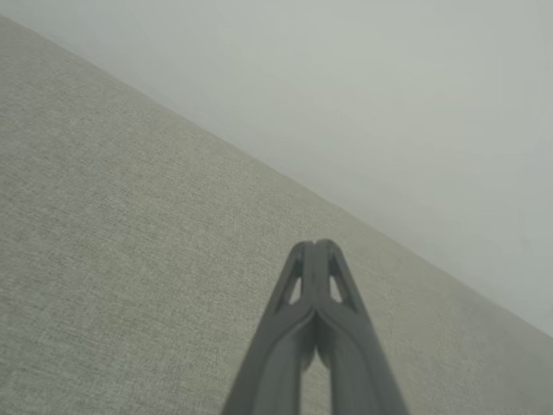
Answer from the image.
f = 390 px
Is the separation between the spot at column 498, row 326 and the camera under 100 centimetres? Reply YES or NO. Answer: YES
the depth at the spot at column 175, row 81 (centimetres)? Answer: 62.0 centimetres
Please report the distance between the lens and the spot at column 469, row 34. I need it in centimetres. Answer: 52.7 centimetres
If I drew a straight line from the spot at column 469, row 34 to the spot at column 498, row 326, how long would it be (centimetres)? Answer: 40.5 centimetres
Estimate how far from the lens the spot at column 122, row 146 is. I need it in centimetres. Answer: 32.7 centimetres
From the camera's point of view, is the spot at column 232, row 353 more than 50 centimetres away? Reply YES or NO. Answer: NO
